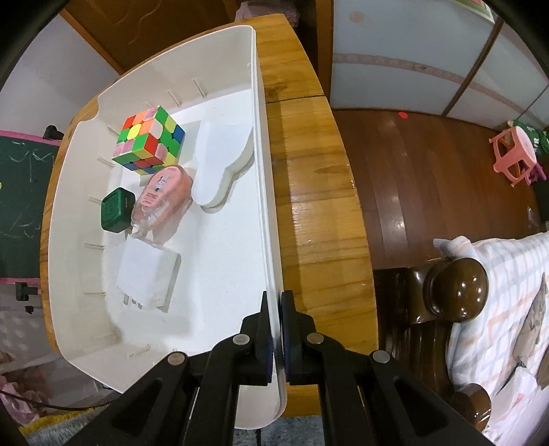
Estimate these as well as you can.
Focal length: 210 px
- depth of the white charger near (148, 278)
Roughly is fine.
- 153 millimetres.
- If you stretched a string from the pink charger near (165, 196) straight to the white charger near (148, 278), how long would it be? Roughly is fine.
- 73 millimetres.
- How far is pixel (338, 131) from where the picture was taken? Roughly is fine.
- 179 millimetres.
- Need depth of pixel (203, 167) from the camera. Roughly is fine.
- 170 millimetres.
- What's the z-distance of pixel (346, 238) from the camera? Roughly is fine.
- 165 millimetres.
- How far away does the pink charger near (165, 196) sit from the point where this was shot? Roughly is fine.
- 164 millimetres.
